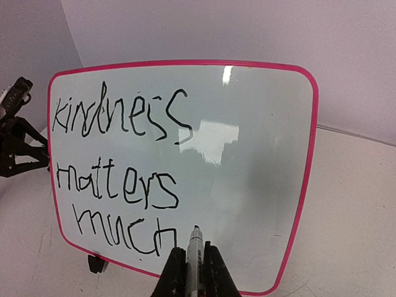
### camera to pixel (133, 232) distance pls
About 10 inches.

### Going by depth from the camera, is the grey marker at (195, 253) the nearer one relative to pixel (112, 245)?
Yes.

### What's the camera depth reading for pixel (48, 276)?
About 11 inches.

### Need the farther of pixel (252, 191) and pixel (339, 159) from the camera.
Pixel (339, 159).

